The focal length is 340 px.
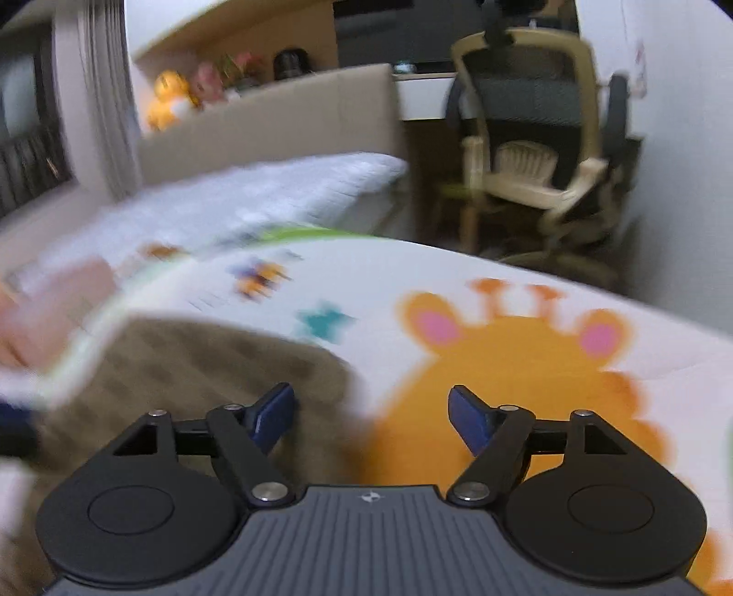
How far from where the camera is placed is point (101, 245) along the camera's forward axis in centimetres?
78.6

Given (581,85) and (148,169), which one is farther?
(148,169)

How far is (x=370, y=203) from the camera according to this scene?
865mm

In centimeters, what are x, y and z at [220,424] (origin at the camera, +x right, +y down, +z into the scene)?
(-4.1, 3.0, 8.1)

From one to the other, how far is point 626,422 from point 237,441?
0.203 meters

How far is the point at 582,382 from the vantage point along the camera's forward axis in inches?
7.34

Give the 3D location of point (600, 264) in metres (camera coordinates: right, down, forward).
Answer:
(0.861, -0.183, 1.093)

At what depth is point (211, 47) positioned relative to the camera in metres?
1.459

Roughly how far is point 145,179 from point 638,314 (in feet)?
6.929

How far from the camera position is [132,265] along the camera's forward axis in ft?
1.734

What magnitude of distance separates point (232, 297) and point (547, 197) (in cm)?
83.6

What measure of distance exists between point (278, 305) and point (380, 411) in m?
0.156

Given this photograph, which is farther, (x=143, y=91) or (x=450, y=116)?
(x=143, y=91)

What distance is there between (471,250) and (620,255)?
665 mm

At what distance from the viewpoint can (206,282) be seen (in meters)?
0.365

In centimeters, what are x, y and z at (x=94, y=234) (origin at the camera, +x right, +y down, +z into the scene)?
(-107.5, -30.1, 97.0)

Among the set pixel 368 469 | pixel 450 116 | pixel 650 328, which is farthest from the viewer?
pixel 450 116

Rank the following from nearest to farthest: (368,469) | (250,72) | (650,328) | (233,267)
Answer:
(368,469) → (650,328) → (233,267) → (250,72)

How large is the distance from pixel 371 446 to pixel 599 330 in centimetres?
18.1

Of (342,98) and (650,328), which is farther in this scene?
(342,98)

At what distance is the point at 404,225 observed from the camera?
1.229 meters

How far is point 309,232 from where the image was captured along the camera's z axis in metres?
0.437

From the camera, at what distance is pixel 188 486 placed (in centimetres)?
5.2
